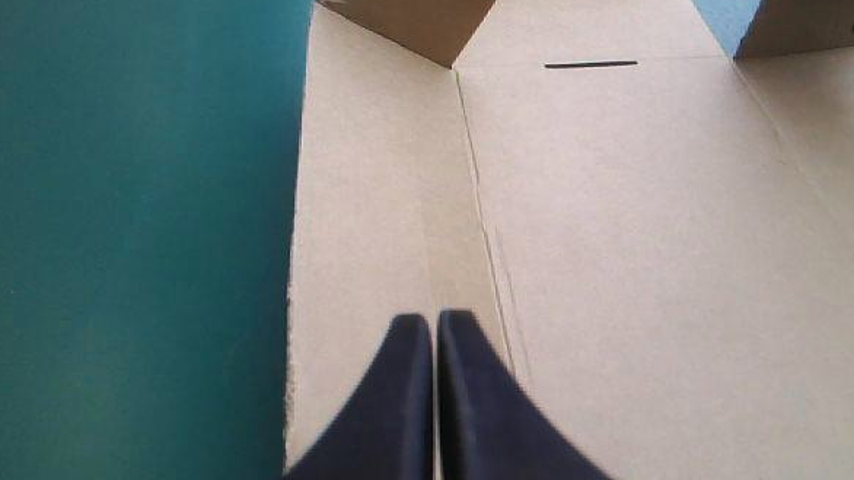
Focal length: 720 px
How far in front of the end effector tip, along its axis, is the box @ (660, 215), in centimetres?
About 23.6 centimetres.

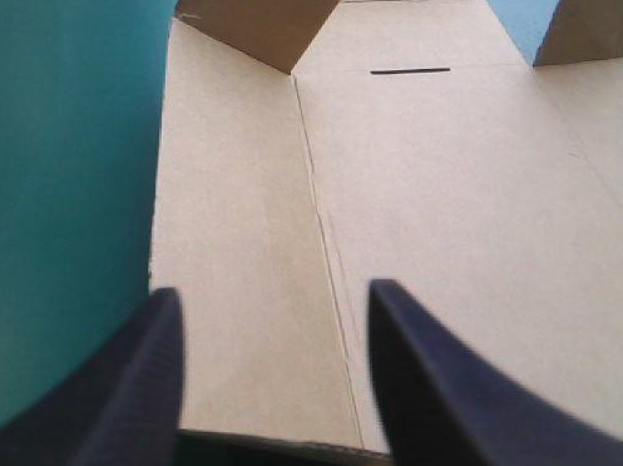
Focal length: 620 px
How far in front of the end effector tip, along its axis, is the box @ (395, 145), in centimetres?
About 28.4 centimetres.

